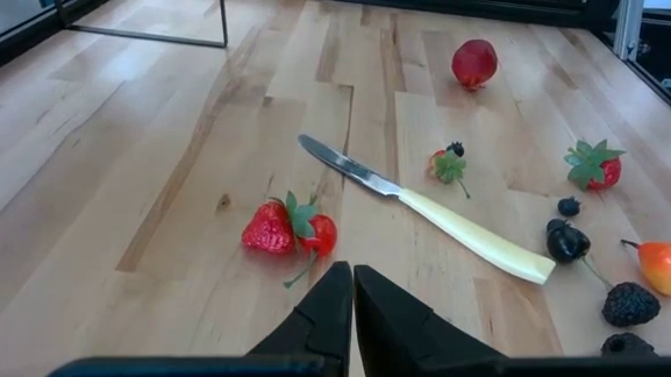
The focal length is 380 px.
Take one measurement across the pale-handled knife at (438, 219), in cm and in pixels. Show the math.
True size ≈ 18.4 cm
Edge pixels: (316, 157), (547, 275)
Size in the image = √((547 − 316)² + (275 − 157)²) = 259 px
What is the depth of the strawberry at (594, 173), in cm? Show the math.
True size ≈ 3.4 cm
Edge pixels: (594, 147), (594, 189)
Size in the image = 189 − 147 = 42 px
Distance = focal length × true size ÷ size in the image = 380 × 3.4 ÷ 42 = 30.8 cm
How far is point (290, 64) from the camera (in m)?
0.430
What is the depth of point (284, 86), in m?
0.392
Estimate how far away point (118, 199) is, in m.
0.264
